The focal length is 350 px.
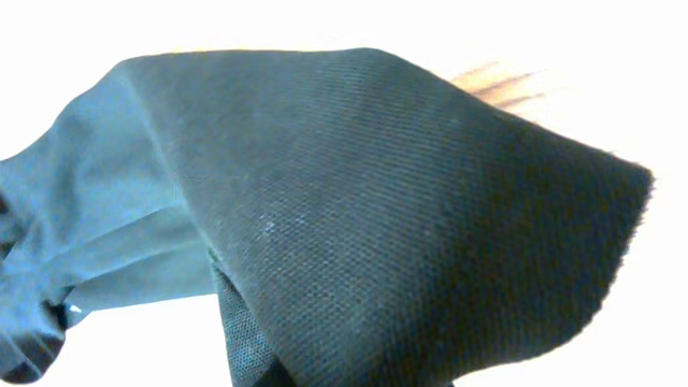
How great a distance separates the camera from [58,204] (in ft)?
0.770

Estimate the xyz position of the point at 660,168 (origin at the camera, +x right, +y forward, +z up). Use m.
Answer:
(0.131, 0.141, 0.010)

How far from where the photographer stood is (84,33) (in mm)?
213

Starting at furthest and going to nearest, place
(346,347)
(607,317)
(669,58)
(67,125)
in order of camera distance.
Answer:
(67,125), (607,317), (669,58), (346,347)

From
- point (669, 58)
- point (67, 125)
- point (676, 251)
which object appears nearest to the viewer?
point (669, 58)

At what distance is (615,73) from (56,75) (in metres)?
0.320

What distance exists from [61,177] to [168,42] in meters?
0.121

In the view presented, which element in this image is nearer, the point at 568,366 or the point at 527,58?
the point at 527,58

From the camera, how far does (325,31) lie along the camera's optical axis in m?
0.165

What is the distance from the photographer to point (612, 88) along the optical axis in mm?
136

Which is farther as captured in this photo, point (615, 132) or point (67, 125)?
point (67, 125)

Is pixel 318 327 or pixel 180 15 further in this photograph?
pixel 180 15

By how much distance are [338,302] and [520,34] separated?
134 mm

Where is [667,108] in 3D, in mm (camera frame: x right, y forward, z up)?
(126, 133, 32)

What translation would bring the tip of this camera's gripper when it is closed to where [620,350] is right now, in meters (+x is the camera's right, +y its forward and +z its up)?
(0.145, 0.084, -0.048)

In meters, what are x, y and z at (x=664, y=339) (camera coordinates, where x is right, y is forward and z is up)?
(0.158, 0.169, -0.072)

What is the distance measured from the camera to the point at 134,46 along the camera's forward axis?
205 millimetres

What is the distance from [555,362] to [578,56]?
0.163 m

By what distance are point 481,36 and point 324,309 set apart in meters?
0.133

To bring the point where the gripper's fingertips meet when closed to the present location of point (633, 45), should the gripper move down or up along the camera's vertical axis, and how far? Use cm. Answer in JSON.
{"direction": "up", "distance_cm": 8.9}

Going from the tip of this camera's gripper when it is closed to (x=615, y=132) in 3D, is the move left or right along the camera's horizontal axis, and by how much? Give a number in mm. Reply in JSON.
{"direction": "right", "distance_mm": 113}

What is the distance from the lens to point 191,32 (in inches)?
7.43

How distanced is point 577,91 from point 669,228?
0.239 ft

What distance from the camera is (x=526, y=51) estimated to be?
0.141 metres

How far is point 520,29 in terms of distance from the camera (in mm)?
139

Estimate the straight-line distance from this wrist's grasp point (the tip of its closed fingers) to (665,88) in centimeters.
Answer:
14.8

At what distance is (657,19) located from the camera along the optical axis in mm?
124
